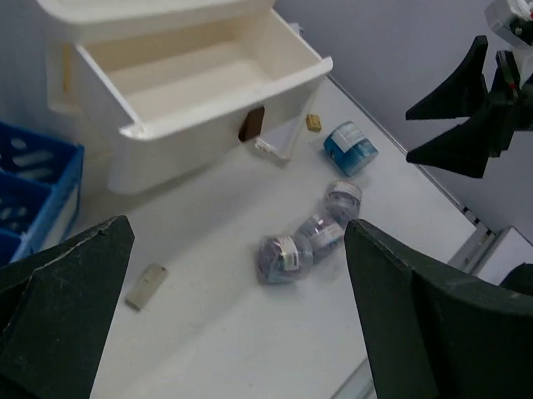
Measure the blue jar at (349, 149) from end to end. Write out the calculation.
Physical size: about 7.7 cm
Opposite edges: (334, 131), (364, 166)
Size in the image = sqrt((364 - 334)^2 + (166 - 131)^2) = 46 px
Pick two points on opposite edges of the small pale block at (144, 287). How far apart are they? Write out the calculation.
Physical size: about 5.4 cm
Opposite edges: (131, 306), (161, 266)
Size in the image = sqrt((161 - 131)^2 + (306 - 266)^2) = 50 px
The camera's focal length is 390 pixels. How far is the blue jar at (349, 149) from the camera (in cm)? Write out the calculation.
Depth = focal length * physical size / size in the image = 390 * 7.7 / 46 = 65.3 cm
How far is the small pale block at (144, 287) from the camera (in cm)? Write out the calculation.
Depth = focal length * physical size / size in the image = 390 * 5.4 / 50 = 42.1 cm
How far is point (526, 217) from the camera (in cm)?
73.2
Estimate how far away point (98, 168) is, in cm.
46.7
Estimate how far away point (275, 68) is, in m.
0.473
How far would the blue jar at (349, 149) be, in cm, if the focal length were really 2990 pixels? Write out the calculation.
Depth = focal length * physical size / size in the image = 2990 * 7.7 / 46 = 500.5 cm
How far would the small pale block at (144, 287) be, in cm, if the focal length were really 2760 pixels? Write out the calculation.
Depth = focal length * physical size / size in the image = 2760 * 5.4 / 50 = 298.1 cm
